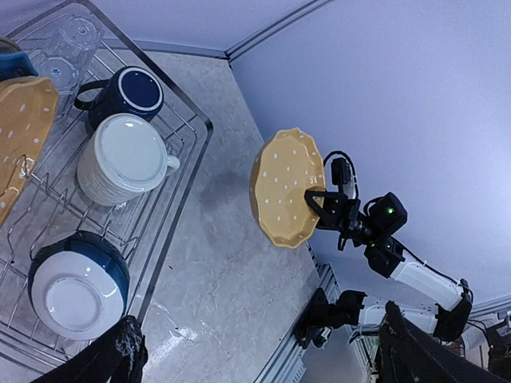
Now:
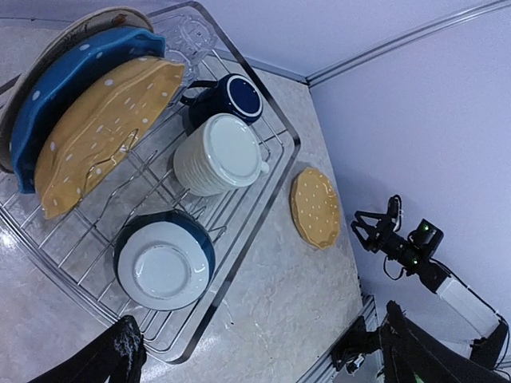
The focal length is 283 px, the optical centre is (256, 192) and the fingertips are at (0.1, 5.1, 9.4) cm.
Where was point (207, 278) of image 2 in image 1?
[122, 299]
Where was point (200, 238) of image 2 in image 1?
[104, 261]
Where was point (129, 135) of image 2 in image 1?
[17, 162]
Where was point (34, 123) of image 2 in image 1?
out of view
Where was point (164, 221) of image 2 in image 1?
[64, 251]
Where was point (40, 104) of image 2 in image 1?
out of view
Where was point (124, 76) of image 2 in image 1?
out of view
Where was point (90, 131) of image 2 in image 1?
out of view
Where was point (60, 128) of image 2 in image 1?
out of view
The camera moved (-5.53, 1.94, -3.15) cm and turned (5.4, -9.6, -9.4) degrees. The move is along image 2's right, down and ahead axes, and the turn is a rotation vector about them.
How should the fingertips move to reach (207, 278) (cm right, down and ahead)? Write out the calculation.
Same point in image 1: (122, 299)
Lens distortion: too large to triangulate
Depth by eye ~ 27.5 cm
Right of the camera ~ -4.9 cm
Down from the camera ~ 8.8 cm
Offset = (right, down, depth) - fingertips = (-4.9, 8.8, 27.5) - (0.1, 5.1, 9.4) = (-5.0, 3.7, 18.1) cm
Between the fingers? no
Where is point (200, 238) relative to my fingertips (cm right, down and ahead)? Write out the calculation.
Same point in image 1: (104, 261)
Lens distortion: too large to triangulate
Depth by eye ~ 27.4 cm
Right of the camera ~ -5.5 cm
Down from the camera ~ 4.6 cm
Offset = (right, down, depth) - fingertips = (-5.5, 4.6, 27.4) - (0.1, 5.1, 9.4) = (-5.6, -0.5, 18.0) cm
Between the fingers? no
